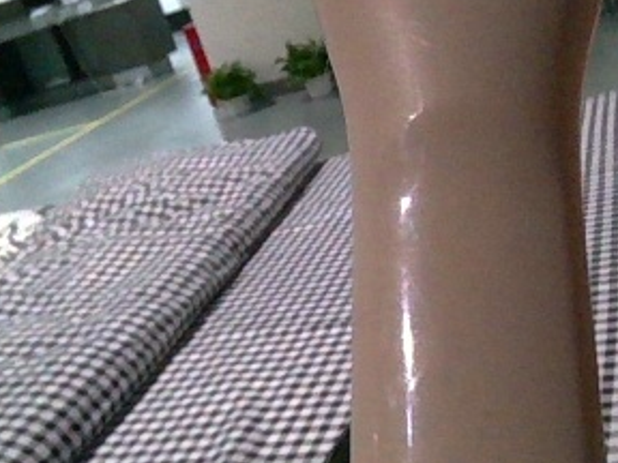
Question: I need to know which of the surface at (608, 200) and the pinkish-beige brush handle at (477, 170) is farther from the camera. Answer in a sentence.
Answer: Of the surface at (608, 200) and the pinkish-beige brush handle at (477, 170), the more distant from the viewpoint is the surface at (608, 200).

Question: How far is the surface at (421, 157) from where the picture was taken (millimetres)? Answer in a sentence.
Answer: The distance from the camera to the surface at (421, 157) is 80 mm.

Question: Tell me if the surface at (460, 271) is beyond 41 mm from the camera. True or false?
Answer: True.

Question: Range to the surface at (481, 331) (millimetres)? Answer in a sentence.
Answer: From the viewpoint of this photo, the surface at (481, 331) is 72 mm away.

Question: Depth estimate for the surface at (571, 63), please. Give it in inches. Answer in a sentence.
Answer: The surface at (571, 63) sits 3.3 in from the camera.

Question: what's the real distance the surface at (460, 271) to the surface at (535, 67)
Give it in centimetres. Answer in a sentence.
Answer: The 3D distance between the surface at (460, 271) and the surface at (535, 67) comes to 2.3 cm.

